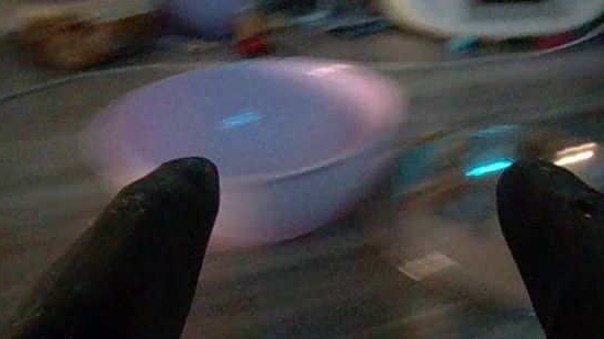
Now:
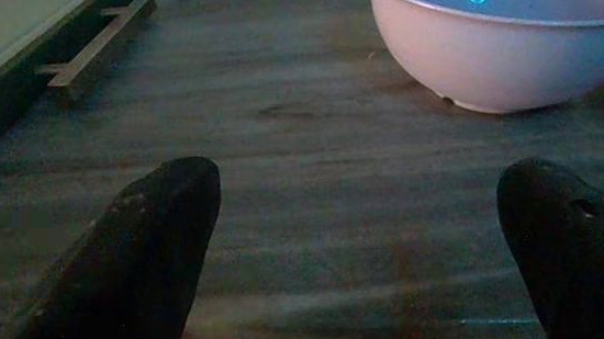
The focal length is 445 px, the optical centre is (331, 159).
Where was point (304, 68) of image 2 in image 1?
[10, 196]
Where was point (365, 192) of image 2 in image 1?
out of view
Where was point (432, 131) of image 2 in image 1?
hidden
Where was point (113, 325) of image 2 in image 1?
on the gripper
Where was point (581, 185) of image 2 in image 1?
on the gripper
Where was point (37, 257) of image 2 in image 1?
out of view
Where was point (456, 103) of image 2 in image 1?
hidden
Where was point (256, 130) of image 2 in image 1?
out of view
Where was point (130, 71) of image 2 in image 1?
out of view
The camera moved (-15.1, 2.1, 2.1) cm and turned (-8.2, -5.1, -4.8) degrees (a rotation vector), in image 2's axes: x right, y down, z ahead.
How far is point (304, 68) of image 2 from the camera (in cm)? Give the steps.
Same point in image 1: (10, 196)
Lens distortion: small
With the camera's turn undone = (10, 196) rotated by (8.2, 5.1, 4.8) degrees = (67, 108)
Shift in x = 67 - 304 = -237 px
Pixels from centre = 67 - 331 = -264 px
Depth = (focal length * move right - pixels from centre * move ahead) / shift = (445 * (-15.1) - (-264) * 2.1) / (-237) = (-6719.5 - (-554.4)) / (-237) = -6165.1 / (-237) = 26.0 cm
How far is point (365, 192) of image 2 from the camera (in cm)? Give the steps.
Same point in image 1: out of view, so can't triangulate
Depth by eye ~ 17.4 cm
